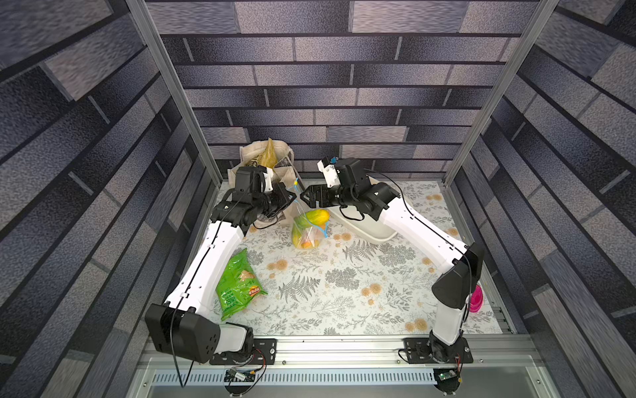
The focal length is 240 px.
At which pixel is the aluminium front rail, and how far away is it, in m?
(505, 367), 0.763 m
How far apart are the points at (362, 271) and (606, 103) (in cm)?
80.0
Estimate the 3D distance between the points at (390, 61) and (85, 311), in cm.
113.6
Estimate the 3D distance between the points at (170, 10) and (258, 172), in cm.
60.9
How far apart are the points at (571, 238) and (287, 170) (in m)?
0.85
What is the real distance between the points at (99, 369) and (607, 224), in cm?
128.4
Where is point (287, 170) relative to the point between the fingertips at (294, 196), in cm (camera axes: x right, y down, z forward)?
-3.8, -9.5, 9.6
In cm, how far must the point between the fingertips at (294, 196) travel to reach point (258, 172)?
20.1
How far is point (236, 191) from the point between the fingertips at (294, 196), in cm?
22.8
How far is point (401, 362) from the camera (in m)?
0.73
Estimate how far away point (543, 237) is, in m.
0.73
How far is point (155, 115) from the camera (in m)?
0.80
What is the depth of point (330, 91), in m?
0.93
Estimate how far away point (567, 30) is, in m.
0.66
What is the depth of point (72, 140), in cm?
52.8
